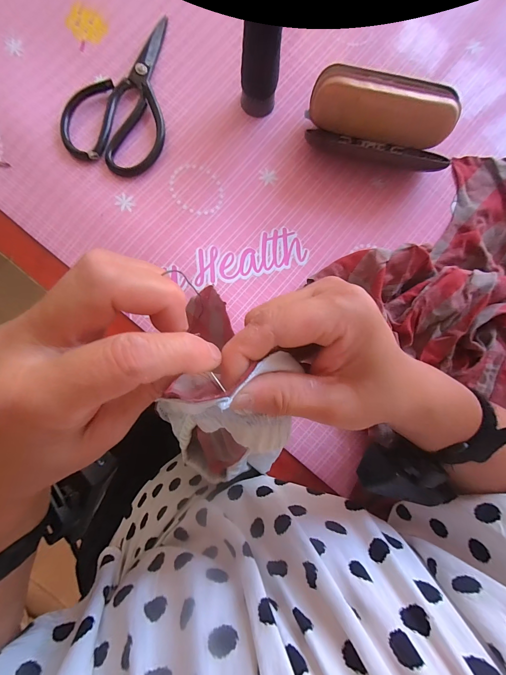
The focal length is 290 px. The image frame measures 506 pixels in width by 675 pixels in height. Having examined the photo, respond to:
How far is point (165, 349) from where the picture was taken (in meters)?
0.11

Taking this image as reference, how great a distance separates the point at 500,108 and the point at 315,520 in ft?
1.69

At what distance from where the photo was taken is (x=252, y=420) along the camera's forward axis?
159mm

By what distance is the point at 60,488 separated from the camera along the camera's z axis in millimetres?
215

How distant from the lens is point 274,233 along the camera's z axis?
336mm

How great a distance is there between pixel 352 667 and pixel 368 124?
439mm

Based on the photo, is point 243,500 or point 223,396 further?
point 243,500

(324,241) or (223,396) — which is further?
(324,241)

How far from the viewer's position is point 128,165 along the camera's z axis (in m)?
0.33

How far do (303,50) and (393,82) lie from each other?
0.12 meters

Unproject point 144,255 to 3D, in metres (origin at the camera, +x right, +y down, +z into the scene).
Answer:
(-0.118, -0.089, 0.321)

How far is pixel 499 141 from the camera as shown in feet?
1.19

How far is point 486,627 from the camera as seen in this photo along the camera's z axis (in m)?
0.16

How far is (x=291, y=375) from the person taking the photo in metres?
0.15

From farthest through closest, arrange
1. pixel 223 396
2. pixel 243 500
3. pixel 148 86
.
pixel 148 86, pixel 243 500, pixel 223 396

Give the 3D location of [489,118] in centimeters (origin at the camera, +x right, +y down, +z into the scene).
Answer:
(28.9, -26.8, 36.0)

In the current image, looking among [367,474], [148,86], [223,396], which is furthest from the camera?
[148,86]

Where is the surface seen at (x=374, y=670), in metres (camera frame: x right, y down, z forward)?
(0.058, 0.159, 0.141)

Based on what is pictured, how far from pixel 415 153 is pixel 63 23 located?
1.426 ft

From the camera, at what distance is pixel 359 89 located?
0.30 metres

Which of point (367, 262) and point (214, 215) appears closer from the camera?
point (367, 262)

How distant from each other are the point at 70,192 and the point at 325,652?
0.44m

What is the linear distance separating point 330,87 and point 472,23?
0.787ft
